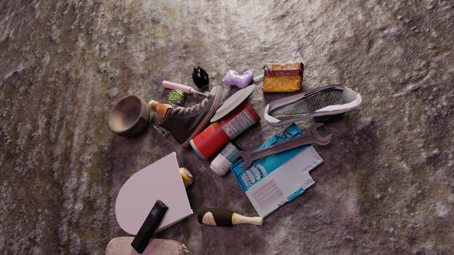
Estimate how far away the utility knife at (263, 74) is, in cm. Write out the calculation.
Edges: (253, 79), (291, 60)
Physical span parallel to the image plane ≈ 14.0 cm
Apparent span = √((291 - 253)² + (79 - 60)²) = 42 px
Focal length ≈ 330 px
Distance from the camera = focal length · physical span / apparent span = 330 · 14.0 / 42 = 110.0 cm
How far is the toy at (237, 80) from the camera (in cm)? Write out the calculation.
Edges: (224, 78), (252, 79)
Physical span parallel to the image plane ≈ 9.6 cm
Apparent span = √((252 - 224)² + (79 - 78)²) = 28 px
Distance from the camera = focal length · physical span / apparent span = 330 · 9.6 / 28 = 113.1 cm
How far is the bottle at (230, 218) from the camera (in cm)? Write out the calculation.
Edges: (197, 215), (263, 221)
Physical span parallel to the image plane ≈ 18.1 cm
Apparent span = √((263 - 197)² + (221 - 215)²) = 66 px
Distance from the camera = focal length · physical span / apparent span = 330 · 18.1 / 66 = 90.5 cm
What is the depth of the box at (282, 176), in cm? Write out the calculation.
Edges: (246, 195), (313, 147)
Physical span parallel to the image plane ≈ 22.6 cm
Apparent span = √((313 - 246)² + (195 - 147)²) = 82 px
Distance from the camera = focal length · physical span / apparent span = 330 · 22.6 / 82 = 91.0 cm
